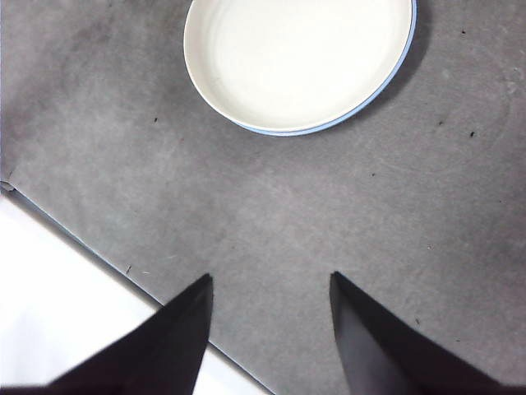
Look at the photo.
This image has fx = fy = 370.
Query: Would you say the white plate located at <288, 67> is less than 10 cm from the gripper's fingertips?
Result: no
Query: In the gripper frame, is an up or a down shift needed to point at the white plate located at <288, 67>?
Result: up
